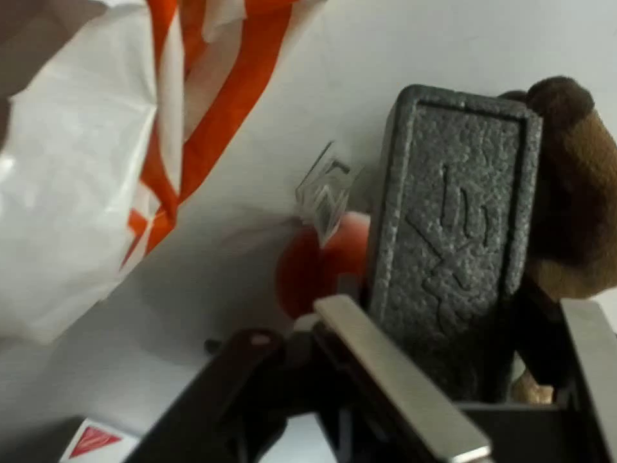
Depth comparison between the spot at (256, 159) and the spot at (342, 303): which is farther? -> spot at (256, 159)
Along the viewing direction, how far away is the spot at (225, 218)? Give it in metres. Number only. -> 0.289
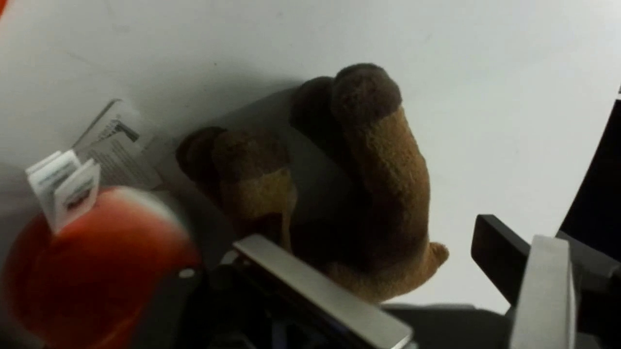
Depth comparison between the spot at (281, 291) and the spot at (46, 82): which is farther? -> spot at (46, 82)
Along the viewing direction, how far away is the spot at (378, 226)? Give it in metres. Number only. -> 0.160
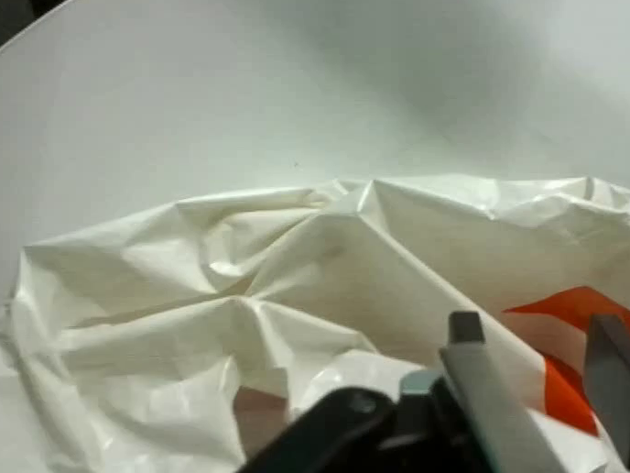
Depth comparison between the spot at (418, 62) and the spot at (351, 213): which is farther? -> spot at (418, 62)
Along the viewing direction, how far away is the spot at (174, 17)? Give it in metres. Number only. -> 0.357
